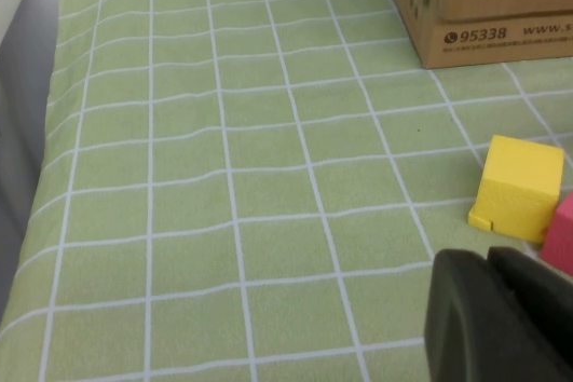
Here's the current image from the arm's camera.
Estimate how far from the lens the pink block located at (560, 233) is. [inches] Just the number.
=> 12.1
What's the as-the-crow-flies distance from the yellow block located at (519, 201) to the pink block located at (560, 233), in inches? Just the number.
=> 0.9
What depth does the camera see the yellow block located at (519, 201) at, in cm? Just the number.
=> 32.1
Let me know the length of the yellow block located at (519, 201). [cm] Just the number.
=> 4.9
